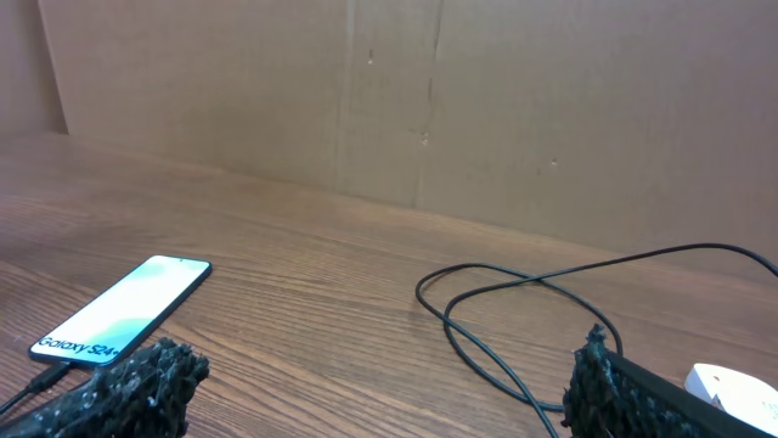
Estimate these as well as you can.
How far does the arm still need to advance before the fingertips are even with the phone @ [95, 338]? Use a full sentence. Projected onto the approach axis, the distance from the fingertips to the phone comes to 18.6 centimeters.
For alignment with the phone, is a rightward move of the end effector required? No.
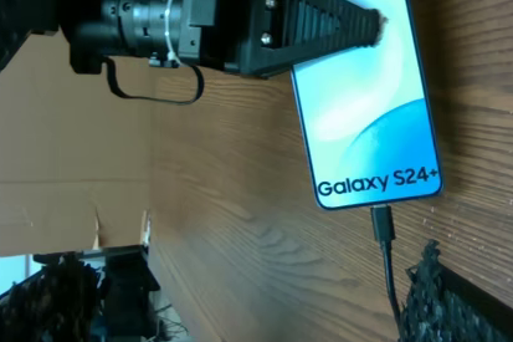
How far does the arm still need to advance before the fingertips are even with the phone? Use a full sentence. Projected onto the approach axis, the distance from the fingertips to the phone comes to 15.6 centimeters.
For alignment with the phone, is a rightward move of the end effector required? Yes.
